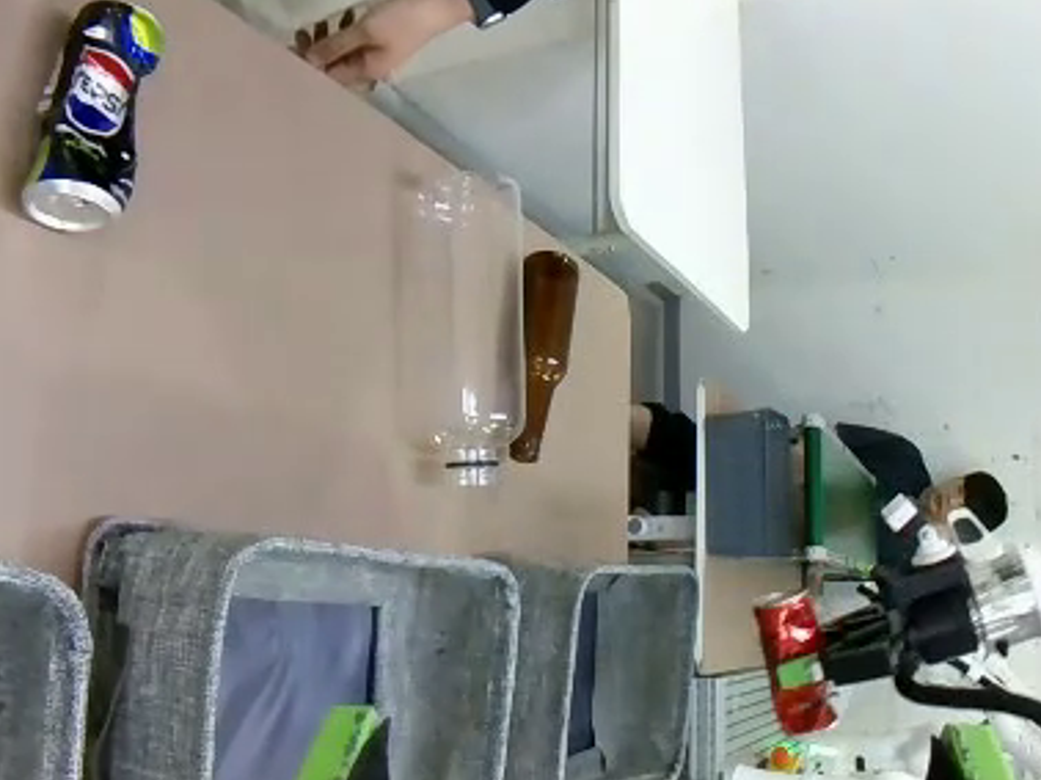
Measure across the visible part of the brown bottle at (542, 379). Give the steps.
Real span: about 19.1 cm
Edge pixels: (537, 454), (552, 251)
Span in pixels = sqrt((552 - 537)^2 + (454 - 251)^2) = 204 px
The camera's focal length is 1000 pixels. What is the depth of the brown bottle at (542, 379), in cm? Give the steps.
Depth = focal length * real span / span in pixels = 1000 * 19.1 / 204 = 93.6 cm
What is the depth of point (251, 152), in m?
0.577
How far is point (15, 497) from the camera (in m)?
0.425
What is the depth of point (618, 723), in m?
1.030
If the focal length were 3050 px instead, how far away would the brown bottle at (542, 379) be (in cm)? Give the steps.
Depth = focal length * real span / span in pixels = 3050 * 19.1 / 204 = 285.6 cm
